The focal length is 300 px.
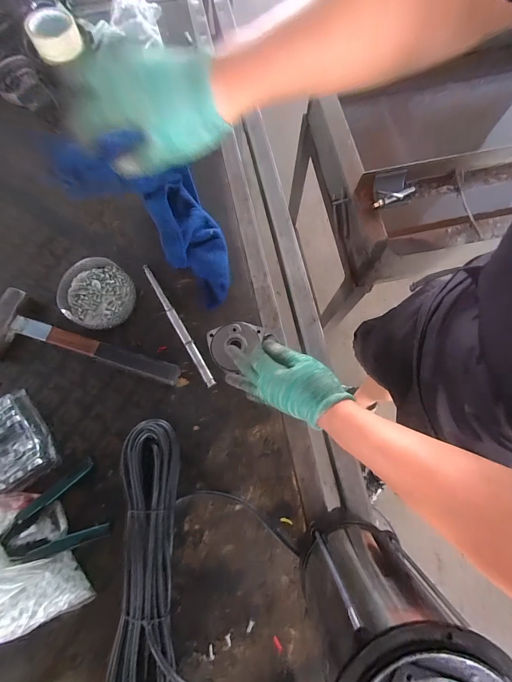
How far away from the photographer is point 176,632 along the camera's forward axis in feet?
1.398

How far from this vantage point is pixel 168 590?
0.405 metres

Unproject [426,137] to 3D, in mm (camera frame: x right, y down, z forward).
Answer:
(442, -530, 777)

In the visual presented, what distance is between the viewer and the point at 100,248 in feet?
1.929

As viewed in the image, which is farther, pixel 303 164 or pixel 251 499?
pixel 303 164

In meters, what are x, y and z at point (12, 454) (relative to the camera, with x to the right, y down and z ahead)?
(-0.379, 0.177, 0.466)

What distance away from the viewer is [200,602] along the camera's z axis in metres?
0.435

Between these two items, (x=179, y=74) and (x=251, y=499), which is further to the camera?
(x=251, y=499)

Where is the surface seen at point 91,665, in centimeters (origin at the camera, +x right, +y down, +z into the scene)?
(-23.0, 45.6, 42.0)

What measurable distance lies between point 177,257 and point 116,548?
46.3 cm

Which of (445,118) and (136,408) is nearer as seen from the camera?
(136,408)

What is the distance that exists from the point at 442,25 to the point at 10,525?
768 millimetres

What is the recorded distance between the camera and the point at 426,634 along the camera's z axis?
0.657 ft

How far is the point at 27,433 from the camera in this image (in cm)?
47.5

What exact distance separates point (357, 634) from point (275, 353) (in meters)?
0.278

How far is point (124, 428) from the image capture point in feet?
1.608

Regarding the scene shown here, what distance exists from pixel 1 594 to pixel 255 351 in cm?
45.3

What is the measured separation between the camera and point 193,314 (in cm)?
53.7

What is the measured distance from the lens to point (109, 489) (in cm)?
46.7

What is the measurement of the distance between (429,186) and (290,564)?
71.4 centimetres

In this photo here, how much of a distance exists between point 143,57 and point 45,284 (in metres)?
0.452

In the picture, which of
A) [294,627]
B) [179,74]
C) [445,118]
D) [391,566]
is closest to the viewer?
[179,74]

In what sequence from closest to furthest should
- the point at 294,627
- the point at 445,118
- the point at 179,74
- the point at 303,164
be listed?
the point at 179,74
the point at 294,627
the point at 445,118
the point at 303,164
